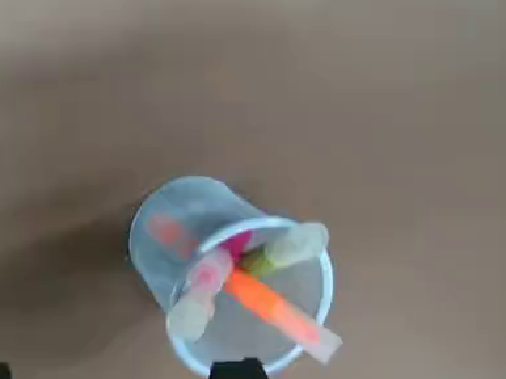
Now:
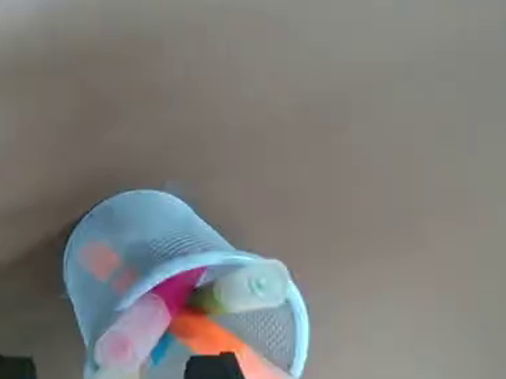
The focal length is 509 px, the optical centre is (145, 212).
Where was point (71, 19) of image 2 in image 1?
[156, 35]
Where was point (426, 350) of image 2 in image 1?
[416, 336]
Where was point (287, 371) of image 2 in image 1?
[314, 317]
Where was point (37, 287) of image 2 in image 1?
[105, 251]
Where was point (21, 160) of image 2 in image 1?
[105, 144]
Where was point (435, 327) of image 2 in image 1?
[425, 316]
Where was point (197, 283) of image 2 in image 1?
[244, 249]
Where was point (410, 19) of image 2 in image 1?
[419, 54]
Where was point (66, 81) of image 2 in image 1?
[147, 84]
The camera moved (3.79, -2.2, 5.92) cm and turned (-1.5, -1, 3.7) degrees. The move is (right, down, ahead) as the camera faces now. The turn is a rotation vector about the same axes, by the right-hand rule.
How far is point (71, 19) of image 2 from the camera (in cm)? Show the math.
In image 1: (156, 35)
Lens distortion: small
Without the rotation = (156, 35) rotated by (1.5, 1, -3.7) degrees = (153, 19)
Shift in x = 153 − 71 = 82 px
Pixels from centre = 153 − 145 = 8 px
Depth = (focal length × move right − pixels from centre × move ahead) ÷ shift = (509 × 3.79 − 8 × 5.92) ÷ 82 = (1929.11 − 47.36) ÷ 82 = 1881.75 ÷ 82 = 22.9 cm
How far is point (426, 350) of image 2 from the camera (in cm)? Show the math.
In image 1: (416, 336)
Lens distortion: small
Without the rotation = (416, 336) rotated by (1.5, 1, -3.7) degrees = (433, 305)
Shift in y = 305 − 350 = -45 px
Pixels from centre = 305 − 212 = 93 px
Depth = (focal length × move down − pixels from centre × move ahead) ÷ shift = (509 × (-2.2) − 93 × 5.92) ÷ (-45) = (-1119.8 − 550.56) ÷ (-45) = -1670.36 ÷ (-45) = 37.1 cm
